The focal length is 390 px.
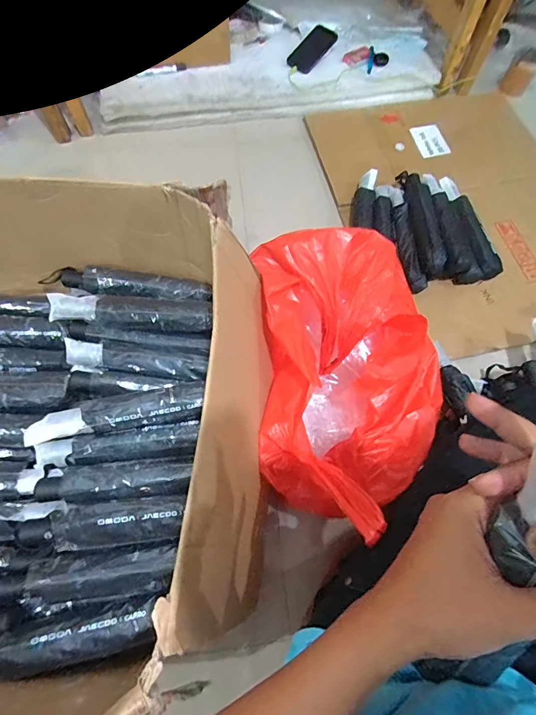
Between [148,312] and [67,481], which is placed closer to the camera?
[67,481]

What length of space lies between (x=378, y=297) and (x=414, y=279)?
0.989 ft

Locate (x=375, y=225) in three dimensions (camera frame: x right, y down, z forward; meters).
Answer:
(0.257, -0.314, 0.920)

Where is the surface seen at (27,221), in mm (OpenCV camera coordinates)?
(-379, -214, 608)

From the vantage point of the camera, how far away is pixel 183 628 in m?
0.342

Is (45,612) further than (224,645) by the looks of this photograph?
No

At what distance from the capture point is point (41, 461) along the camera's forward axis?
56.4 centimetres

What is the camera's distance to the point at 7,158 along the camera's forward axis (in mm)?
1046

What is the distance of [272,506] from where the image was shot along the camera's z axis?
721 millimetres

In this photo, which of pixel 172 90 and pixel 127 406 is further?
pixel 172 90

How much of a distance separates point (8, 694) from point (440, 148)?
137.8 centimetres

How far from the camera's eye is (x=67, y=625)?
1.622 ft

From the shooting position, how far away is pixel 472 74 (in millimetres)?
1068

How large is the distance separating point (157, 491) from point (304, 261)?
1.361 feet

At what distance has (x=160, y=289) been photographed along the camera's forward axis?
0.686m

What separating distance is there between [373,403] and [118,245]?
0.503 m

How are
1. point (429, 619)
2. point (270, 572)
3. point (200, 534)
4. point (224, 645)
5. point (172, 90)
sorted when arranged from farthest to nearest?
point (172, 90) → point (270, 572) → point (224, 645) → point (200, 534) → point (429, 619)

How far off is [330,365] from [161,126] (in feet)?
2.785

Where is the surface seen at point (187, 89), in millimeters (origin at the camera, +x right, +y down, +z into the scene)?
(-218, -723, 1043)

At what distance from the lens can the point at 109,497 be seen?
0.521 metres

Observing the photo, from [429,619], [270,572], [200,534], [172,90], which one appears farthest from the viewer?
[172,90]

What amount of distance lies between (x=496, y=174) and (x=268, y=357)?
0.895 metres

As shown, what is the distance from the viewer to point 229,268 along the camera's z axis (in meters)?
0.521
